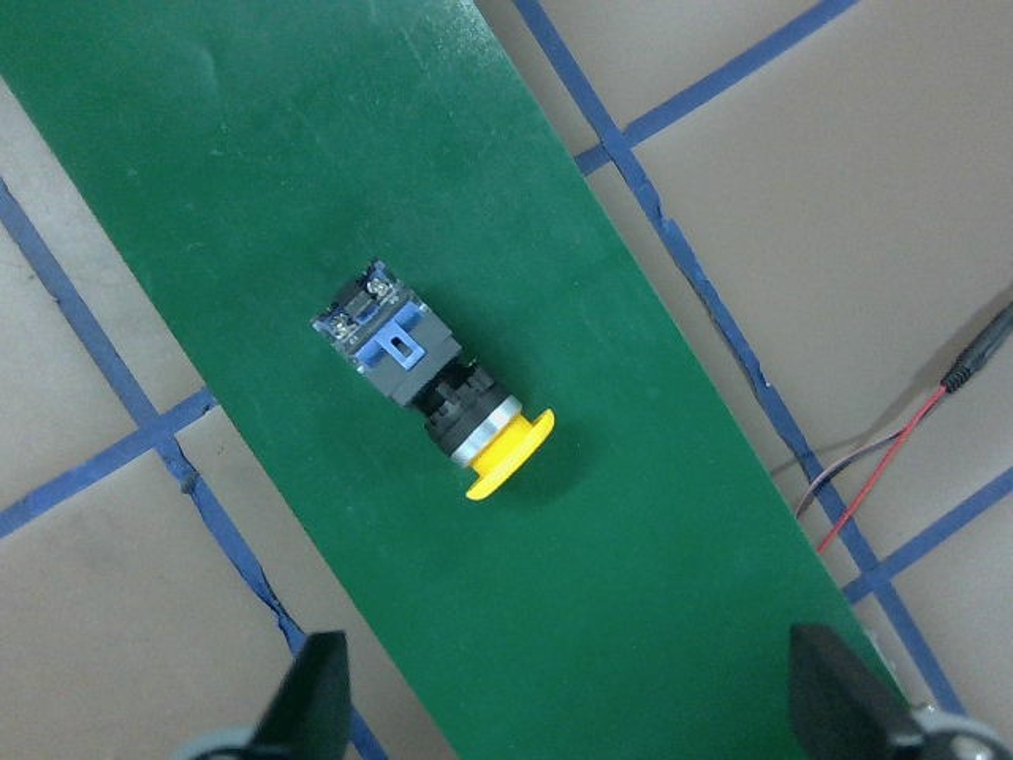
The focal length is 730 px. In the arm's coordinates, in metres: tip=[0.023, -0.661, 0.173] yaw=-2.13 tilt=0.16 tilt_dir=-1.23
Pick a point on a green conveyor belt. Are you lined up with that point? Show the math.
Green conveyor belt: pixel (599, 610)
Spot straight below the gripper: (518, 558)
Error right in the image ~ 0.029 m
Error up in the image ~ -0.020 m
Image right, in the arm's axes = (cos(yaw), sin(yaw)) = (cos(-2.13), sin(-2.13)) = (-0.531, -0.848)
Image up, in the arm's axes = (-sin(yaw), cos(yaw)) = (0.848, -0.531)
Move = error right * image right + error up * image up = 0.029 * (-0.531, -0.848) + (-0.020) * (0.848, -0.531) = (-0.032, -0.014) m
Goal = tip + move = (0.023, -0.661) + (-0.032, -0.014) = (-0.009, -0.675) m
Length of the move = sqrt((-0.032)**2 + (-0.014)**2) = 0.035 m
Lined up (within 0.02 m)? 0.035 >= 0.02, so no
